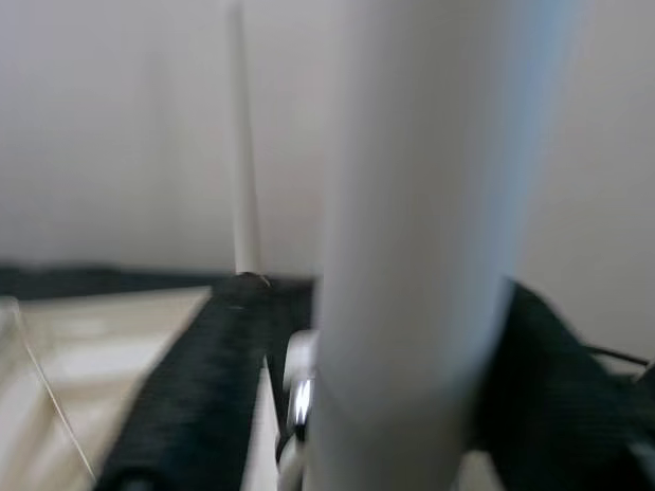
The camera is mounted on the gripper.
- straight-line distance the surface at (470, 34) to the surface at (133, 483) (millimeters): 78
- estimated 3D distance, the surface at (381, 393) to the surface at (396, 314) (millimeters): 14
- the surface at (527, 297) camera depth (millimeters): 71
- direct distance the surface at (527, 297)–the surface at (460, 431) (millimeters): 24
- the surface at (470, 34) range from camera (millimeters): 64
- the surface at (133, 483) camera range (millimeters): 57
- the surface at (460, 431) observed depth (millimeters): 71
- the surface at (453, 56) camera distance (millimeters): 65
